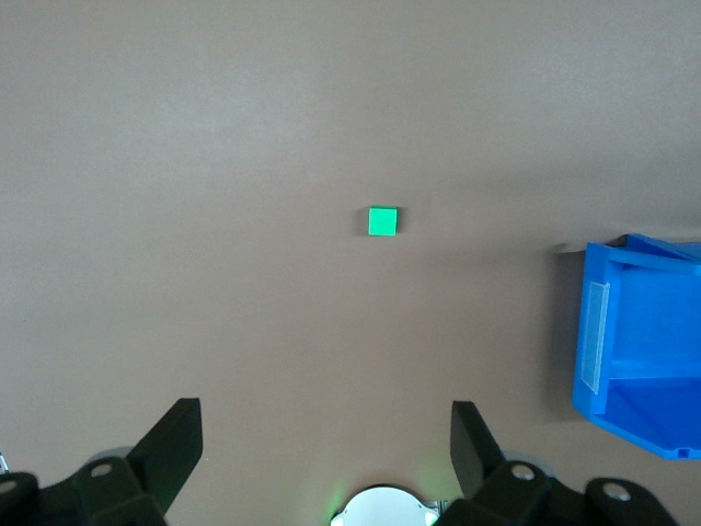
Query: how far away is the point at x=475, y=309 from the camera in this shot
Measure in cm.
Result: 62.4 cm.
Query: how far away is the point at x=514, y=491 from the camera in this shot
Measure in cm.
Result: 9.8 cm.
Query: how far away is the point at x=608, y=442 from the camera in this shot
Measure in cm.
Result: 66.1 cm.
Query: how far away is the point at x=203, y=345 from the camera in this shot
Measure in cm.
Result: 66.4 cm.
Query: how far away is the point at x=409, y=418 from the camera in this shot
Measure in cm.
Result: 67.6 cm.
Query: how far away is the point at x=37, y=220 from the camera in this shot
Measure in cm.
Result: 62.5 cm.
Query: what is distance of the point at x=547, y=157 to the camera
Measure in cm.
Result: 57.0 cm.
